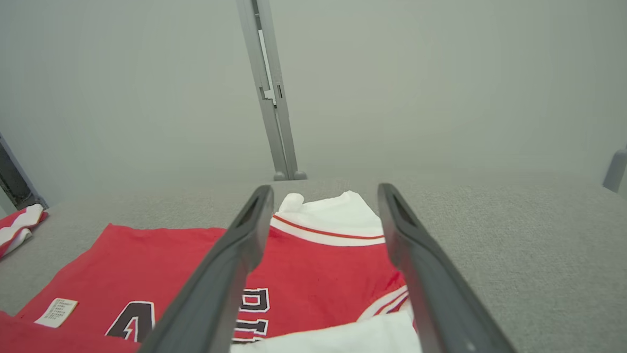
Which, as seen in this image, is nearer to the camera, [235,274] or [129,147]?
[235,274]

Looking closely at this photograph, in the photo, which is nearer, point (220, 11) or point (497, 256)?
point (497, 256)

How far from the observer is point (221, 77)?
72.6 centimetres

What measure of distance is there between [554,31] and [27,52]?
1.45 meters

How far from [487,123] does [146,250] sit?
81.5 cm

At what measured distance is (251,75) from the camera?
71.5 centimetres

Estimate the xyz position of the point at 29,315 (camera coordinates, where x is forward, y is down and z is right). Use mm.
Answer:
(268, 150, -308)

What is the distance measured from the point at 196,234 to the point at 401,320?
0.27m

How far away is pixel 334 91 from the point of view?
2.322 feet

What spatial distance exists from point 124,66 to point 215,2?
33.6 centimetres

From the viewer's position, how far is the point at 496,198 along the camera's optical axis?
0.35 m

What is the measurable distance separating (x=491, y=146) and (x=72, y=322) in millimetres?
915

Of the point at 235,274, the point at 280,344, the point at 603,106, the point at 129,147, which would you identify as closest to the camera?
the point at 235,274

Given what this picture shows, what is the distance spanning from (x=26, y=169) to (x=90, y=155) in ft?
1.04

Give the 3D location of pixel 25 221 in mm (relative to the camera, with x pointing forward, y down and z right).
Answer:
(448, 81, -516)

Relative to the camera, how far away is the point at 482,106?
681 mm

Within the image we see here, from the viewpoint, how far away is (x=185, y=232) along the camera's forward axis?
13.93 inches

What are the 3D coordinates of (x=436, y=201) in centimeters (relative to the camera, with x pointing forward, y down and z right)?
(36.4, 3.5, 17.3)

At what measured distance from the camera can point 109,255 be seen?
1.108ft

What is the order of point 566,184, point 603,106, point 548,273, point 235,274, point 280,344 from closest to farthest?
1. point 235,274
2. point 280,344
3. point 548,273
4. point 566,184
5. point 603,106

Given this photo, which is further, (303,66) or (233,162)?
(233,162)

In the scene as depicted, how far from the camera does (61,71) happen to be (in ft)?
2.50

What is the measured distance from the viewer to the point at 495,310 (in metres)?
0.21
